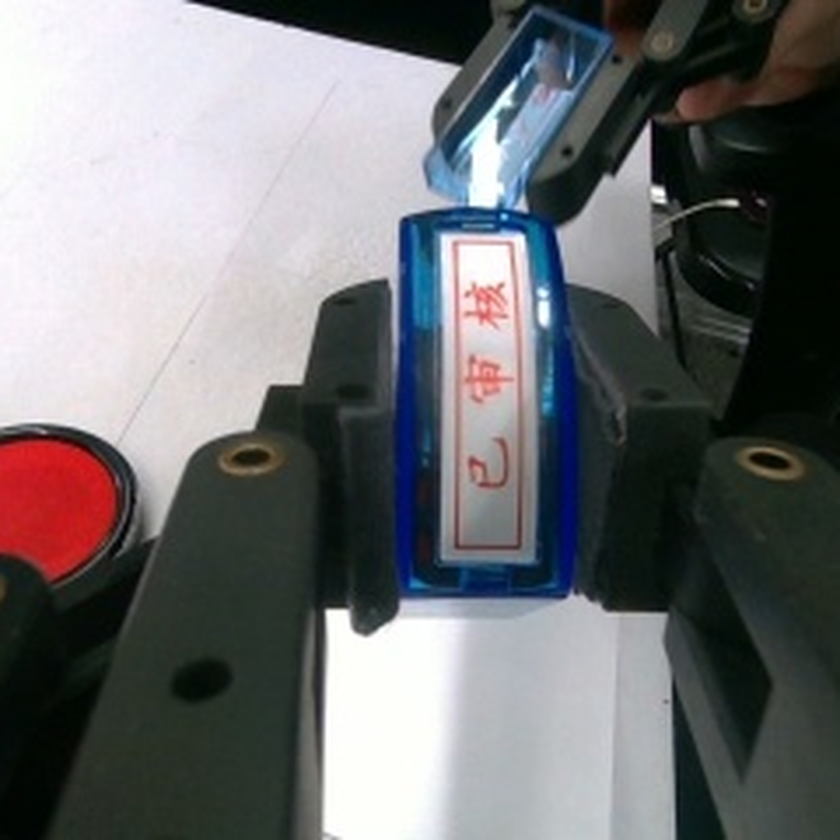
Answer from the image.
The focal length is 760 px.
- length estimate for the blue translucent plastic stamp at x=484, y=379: 4.3 centimeters
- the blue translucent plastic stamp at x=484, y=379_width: 2.0 centimeters
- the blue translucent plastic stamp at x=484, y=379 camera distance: 8.0 centimeters
